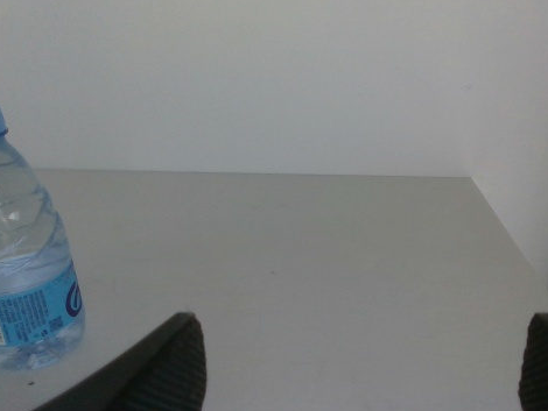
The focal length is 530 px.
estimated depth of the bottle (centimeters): 31
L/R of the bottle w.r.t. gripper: left
